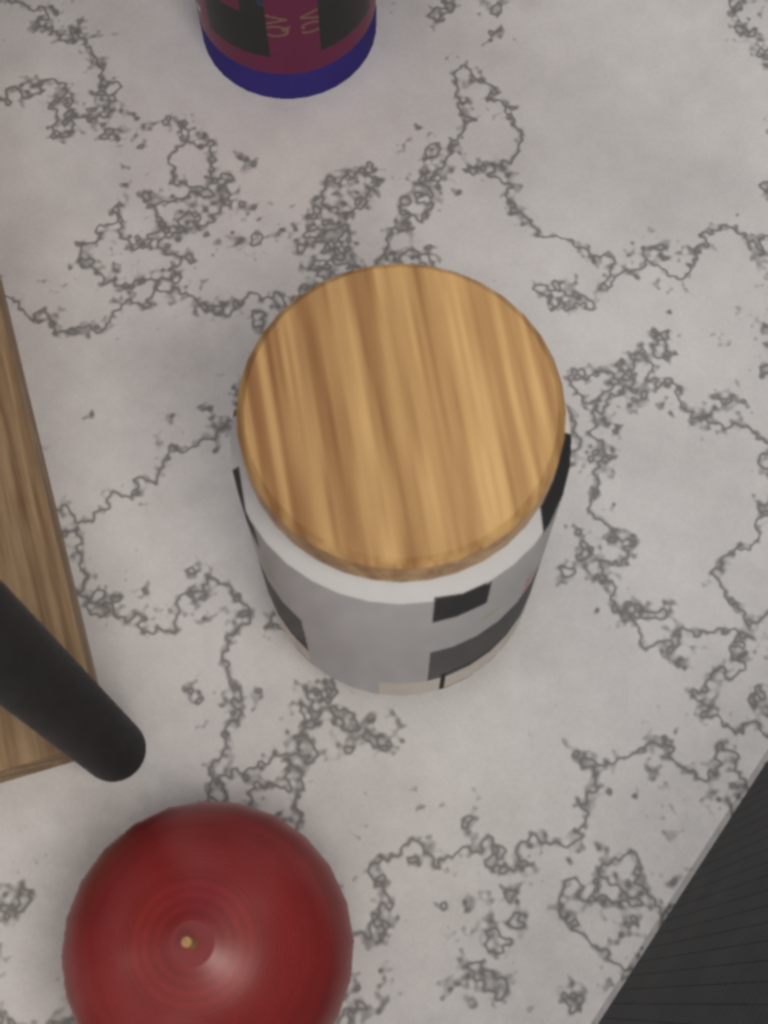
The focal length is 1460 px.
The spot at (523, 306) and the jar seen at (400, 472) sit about 0.18 meters from each other.
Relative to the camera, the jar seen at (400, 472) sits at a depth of 0.33 meters.
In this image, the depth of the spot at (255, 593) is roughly 0.47 meters.
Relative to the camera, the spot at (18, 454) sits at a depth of 0.46 meters.
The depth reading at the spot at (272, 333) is 0.35 meters.
